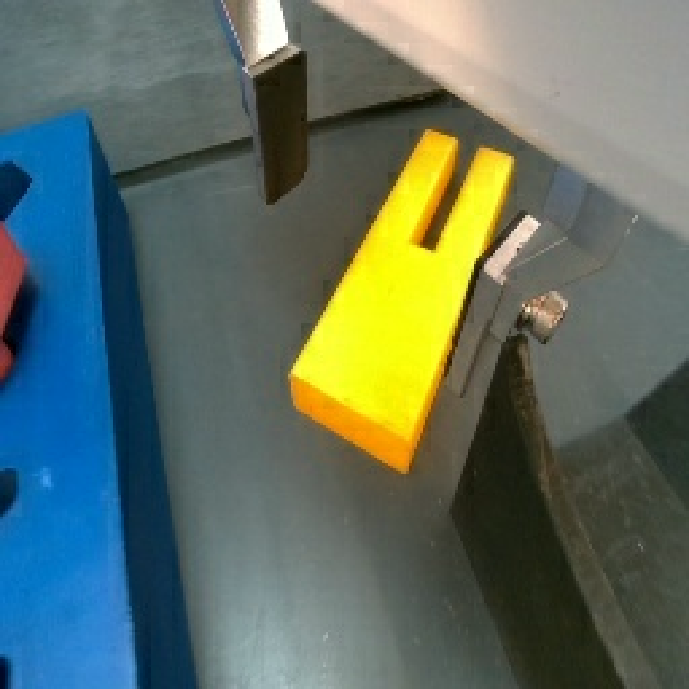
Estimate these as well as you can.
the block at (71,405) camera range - 5.1 inches
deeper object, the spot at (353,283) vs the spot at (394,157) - the spot at (394,157)
